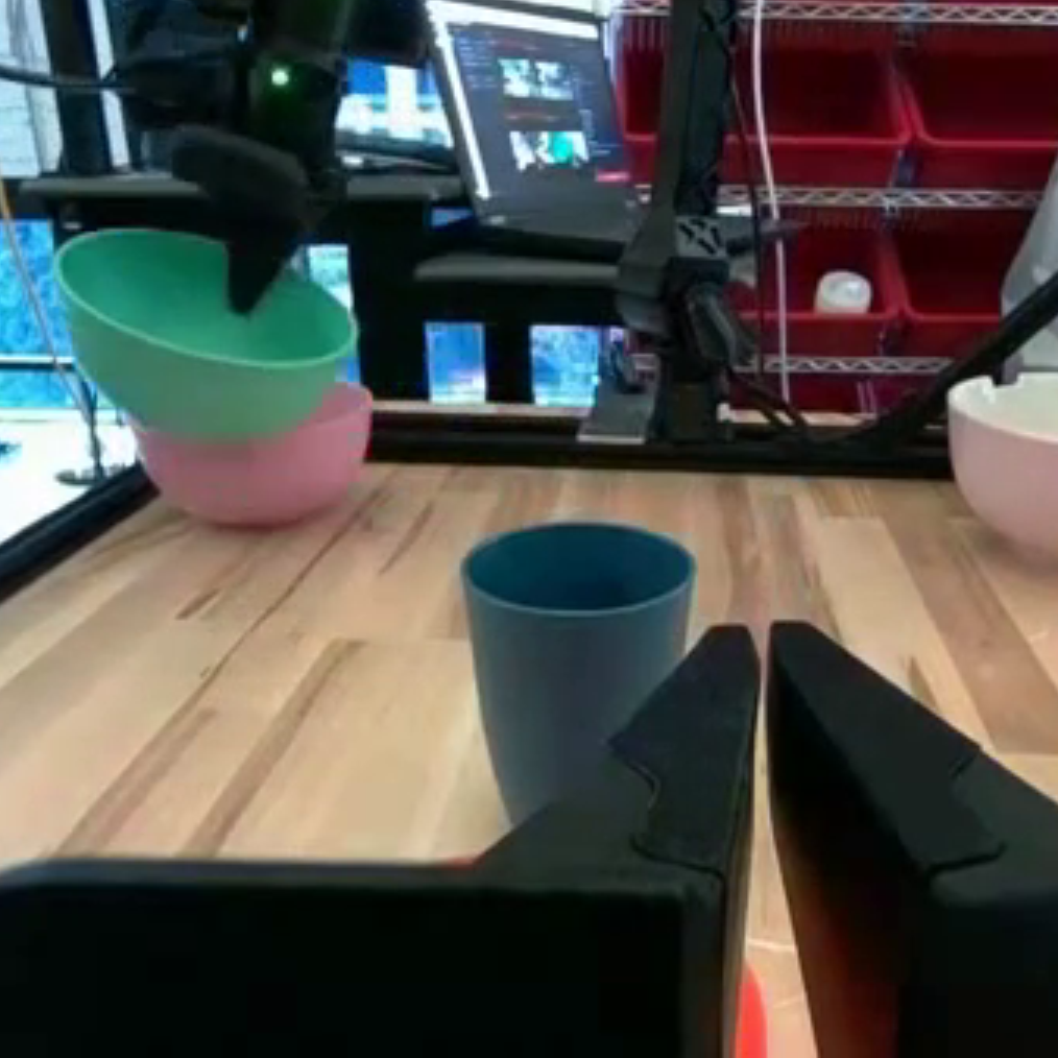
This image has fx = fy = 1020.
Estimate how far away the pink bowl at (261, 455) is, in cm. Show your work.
Actual size ~ 12.4 cm
Edges: (155, 482), (368, 444)
Size in pixels = sqrt((368 - 155)**2 + (482 - 444)**2) = 216 px
Depth = focal length * actual size / size in pixels = 1020 * 12.4 / 216 = 58.6 cm
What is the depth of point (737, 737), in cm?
7.6
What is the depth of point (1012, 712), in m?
0.453
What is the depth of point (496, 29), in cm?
119.7
